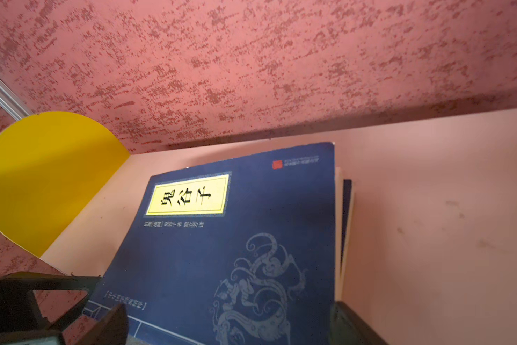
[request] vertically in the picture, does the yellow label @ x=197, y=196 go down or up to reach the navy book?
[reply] Down.
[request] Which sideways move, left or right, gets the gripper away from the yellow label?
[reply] Right.
